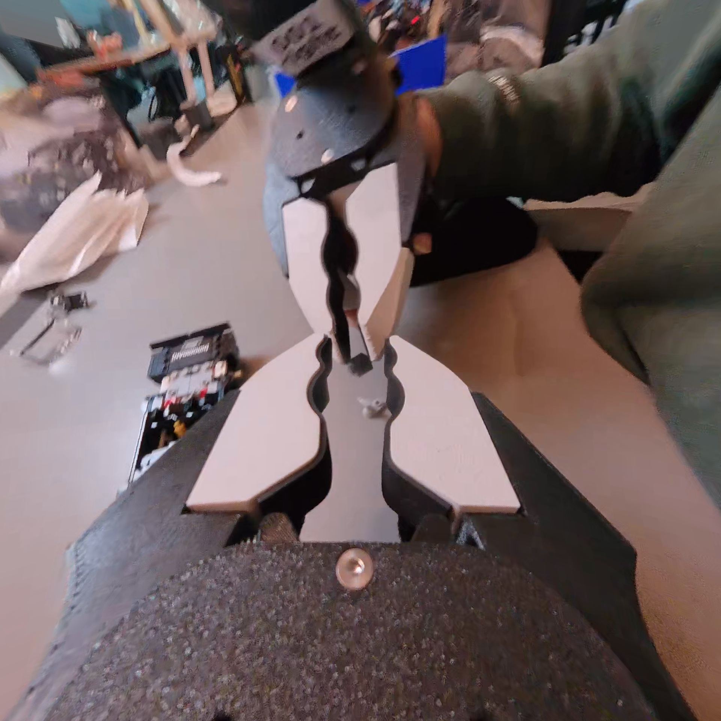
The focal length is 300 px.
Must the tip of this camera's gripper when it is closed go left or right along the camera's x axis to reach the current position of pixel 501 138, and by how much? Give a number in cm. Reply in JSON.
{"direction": "right", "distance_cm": 10.8}

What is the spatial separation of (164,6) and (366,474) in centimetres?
120.3

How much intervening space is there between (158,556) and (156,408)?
7.10 inches

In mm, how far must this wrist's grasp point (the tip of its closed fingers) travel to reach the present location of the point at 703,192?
194

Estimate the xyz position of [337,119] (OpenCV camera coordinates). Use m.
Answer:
(-0.011, -0.119, 0.150)

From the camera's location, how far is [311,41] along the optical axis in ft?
0.450

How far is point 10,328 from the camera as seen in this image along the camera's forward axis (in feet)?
1.099

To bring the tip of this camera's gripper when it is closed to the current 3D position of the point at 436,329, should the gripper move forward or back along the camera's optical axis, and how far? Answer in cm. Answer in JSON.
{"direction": "forward", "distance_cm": 10.5}

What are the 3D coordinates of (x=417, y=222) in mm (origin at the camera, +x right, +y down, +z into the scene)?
(26, -64, 141)

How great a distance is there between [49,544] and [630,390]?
376 mm

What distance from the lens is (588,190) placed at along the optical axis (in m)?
0.282

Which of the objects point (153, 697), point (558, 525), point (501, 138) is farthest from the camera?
point (501, 138)

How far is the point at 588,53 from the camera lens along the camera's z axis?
0.764 ft

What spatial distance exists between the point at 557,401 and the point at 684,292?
86 millimetres

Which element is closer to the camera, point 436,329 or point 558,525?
point 558,525

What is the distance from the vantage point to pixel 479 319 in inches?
9.78

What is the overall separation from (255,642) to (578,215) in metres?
0.502

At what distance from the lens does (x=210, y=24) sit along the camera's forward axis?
88.9cm

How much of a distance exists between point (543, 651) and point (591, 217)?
48.5 centimetres

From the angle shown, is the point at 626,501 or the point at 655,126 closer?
the point at 626,501

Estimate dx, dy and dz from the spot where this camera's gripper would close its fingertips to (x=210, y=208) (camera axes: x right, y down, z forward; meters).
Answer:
(-0.225, -0.220, 0.314)

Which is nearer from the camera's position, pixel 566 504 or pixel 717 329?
pixel 566 504

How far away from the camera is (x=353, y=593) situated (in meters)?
0.046

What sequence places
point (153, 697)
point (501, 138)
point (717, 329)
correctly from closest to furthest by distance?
point (153, 697) < point (717, 329) < point (501, 138)

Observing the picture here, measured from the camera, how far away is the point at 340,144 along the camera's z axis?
149 millimetres

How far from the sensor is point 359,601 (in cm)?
4.5

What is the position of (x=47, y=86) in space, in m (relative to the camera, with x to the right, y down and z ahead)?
(-0.418, -0.365, 0.404)
